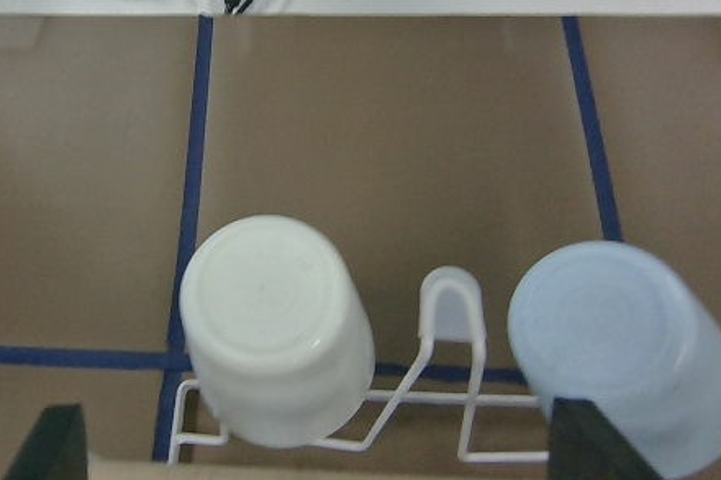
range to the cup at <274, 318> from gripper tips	8.7 cm.
